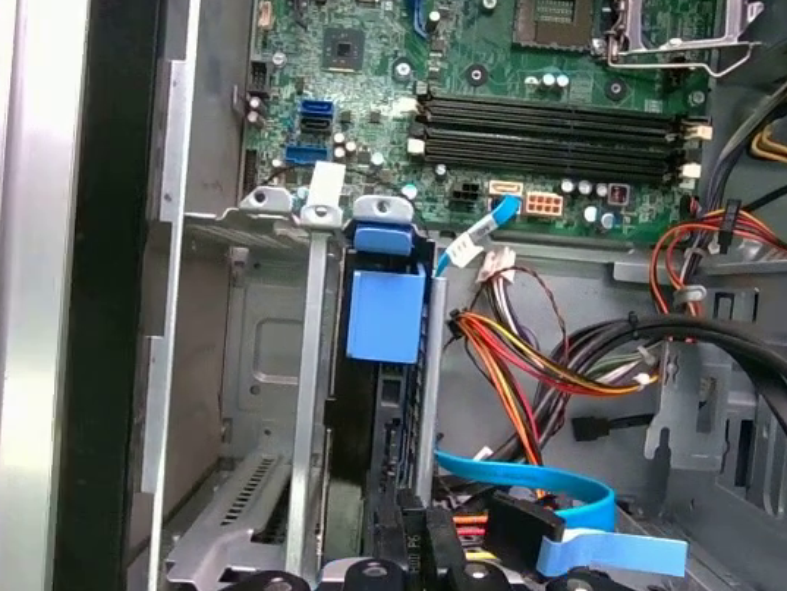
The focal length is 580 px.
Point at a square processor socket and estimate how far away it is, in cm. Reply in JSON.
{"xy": [553, 0], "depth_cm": 30.6}
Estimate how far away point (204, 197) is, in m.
0.25
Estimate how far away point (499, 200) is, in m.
0.30
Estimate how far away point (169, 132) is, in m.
0.16
